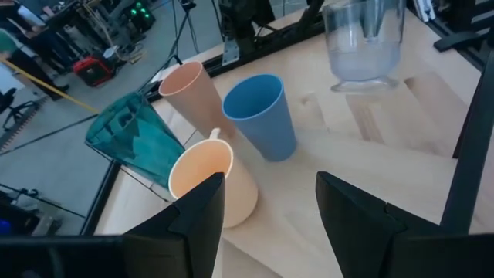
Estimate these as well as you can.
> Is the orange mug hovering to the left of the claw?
Yes
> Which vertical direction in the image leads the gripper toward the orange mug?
Down
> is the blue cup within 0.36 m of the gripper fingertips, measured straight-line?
Yes
